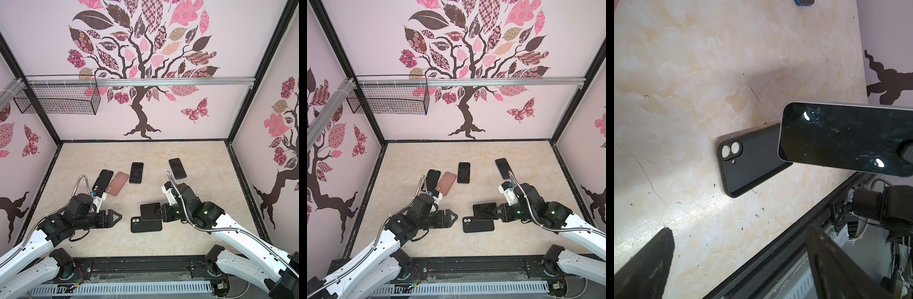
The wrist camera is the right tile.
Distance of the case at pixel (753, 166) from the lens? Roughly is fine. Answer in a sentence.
The z-distance from the camera to the case at pixel (753, 166) is 0.26 m.
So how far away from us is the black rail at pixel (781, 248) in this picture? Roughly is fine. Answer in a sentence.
The black rail at pixel (781, 248) has a depth from the camera of 0.30 m.
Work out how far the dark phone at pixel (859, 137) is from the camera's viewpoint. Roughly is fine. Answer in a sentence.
The camera depth at the dark phone at pixel (859, 137) is 0.19 m.
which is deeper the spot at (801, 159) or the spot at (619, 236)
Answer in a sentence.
Comparing the spot at (619, 236) and the spot at (801, 159), the more distant object is the spot at (801, 159).
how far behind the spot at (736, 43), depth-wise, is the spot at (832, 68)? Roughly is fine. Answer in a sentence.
Along the optical axis, the spot at (832, 68) is offset behind the spot at (736, 43) by 0.20 m.
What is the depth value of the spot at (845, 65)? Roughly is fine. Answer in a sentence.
In this image, the depth of the spot at (845, 65) is roughly 0.50 m.
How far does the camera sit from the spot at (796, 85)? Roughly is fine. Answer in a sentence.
The distance from the camera to the spot at (796, 85) is 0.34 m.
